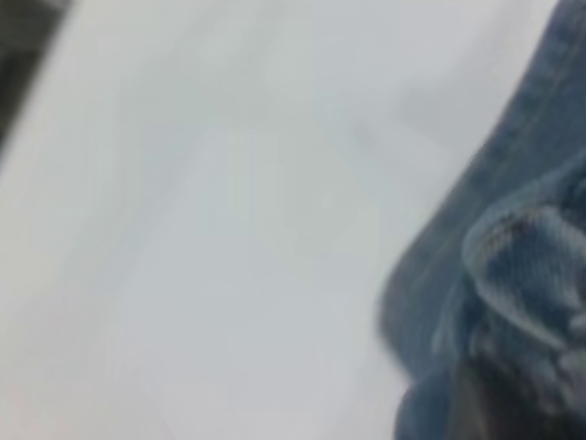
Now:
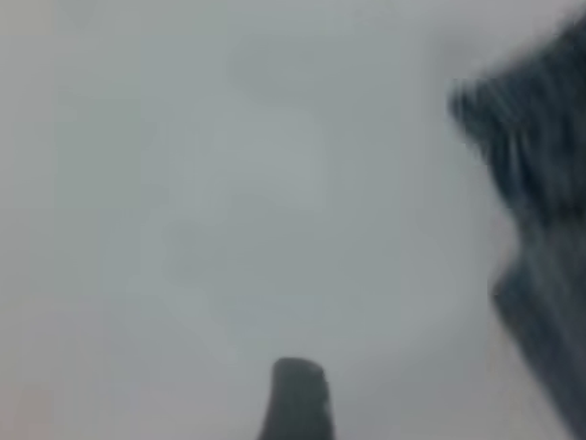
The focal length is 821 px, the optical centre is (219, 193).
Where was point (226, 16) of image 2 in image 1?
[251, 192]
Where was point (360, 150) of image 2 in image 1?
[329, 251]
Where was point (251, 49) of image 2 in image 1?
[266, 207]
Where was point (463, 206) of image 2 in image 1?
[386, 269]
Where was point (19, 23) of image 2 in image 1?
[138, 230]
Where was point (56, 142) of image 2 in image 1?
[163, 299]
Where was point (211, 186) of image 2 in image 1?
[251, 298]
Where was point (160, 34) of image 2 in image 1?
[216, 213]
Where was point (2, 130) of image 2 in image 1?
[132, 301]
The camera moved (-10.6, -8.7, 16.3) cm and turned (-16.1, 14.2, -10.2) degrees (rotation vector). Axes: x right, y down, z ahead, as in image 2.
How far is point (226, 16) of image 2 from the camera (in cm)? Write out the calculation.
Same point in image 1: (251, 192)
Lens distortion: small
Corrected for the turn = (251, 192) rotated by (16.1, -14.2, 10.2) degrees = (63, -60)
Shift in x = 63 − 226 = -163 px
Pixels from centre = 63 − 219 = -156 px
Depth = (focal length × move right − pixels from centre × move ahead) ÷ shift = (821 × (-10.6) − (-156) × 16.3) ÷ (-163) = (-8702.6 − (-2542.8)) ÷ (-163) = -6159.8 ÷ (-163) = 37.8 cm
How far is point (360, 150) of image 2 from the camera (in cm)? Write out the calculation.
Same point in image 1: (329, 251)
Lens distortion: small
Corrected for the turn = (329, 251) rotated by (16.1, -14.2, 10.2) degrees = (133, 18)
Shift in x = 133 − 360 = -227 px
Pixels from centre = 133 − 219 = -86 px
Depth = (focal length × move right − pixels from centre × move ahead) ÷ shift = (821 × (-10.6) − (-86) × 16.3) ÷ (-227) = (-8702.6 − (-1401.8)) ÷ (-227) = -7300.8 ÷ (-227) = 32.2 cm
